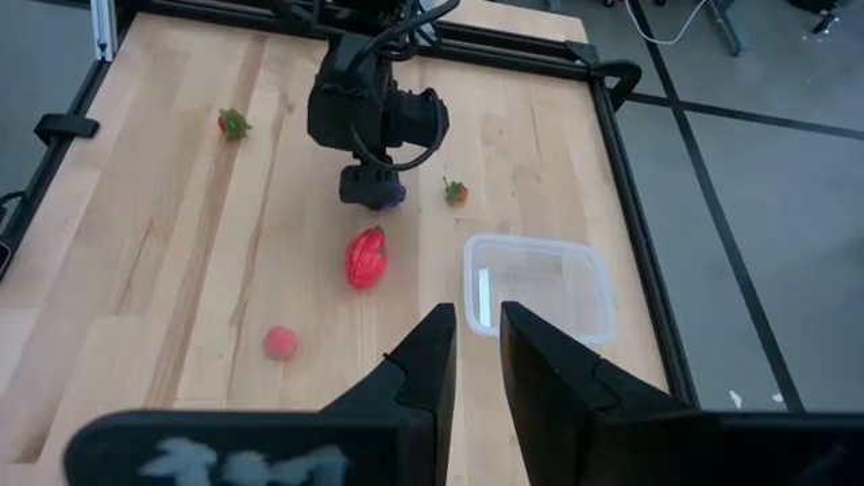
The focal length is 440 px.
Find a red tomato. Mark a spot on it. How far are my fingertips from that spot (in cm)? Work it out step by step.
Where the fingertips would meet: pixel (476, 320), depth ≈ 10.9 cm
Red tomato: pixel (367, 247), depth ≈ 47.8 cm
Forward = object depth − fingertip depth = 47.8 − 10.9 = 36.9 cm
Right of the fingertips ≈ -8.3 cm
Down from the fingertips ≈ -1.6 cm
Total distance = √(forward² + right² + down²) = √(36.9² + (-8.3)² + (-1.6)²) = 37.9 cm
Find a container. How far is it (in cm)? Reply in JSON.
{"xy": [547, 274], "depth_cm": 56.1}
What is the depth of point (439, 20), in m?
0.741
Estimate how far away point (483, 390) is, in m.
0.473
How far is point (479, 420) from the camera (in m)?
0.457
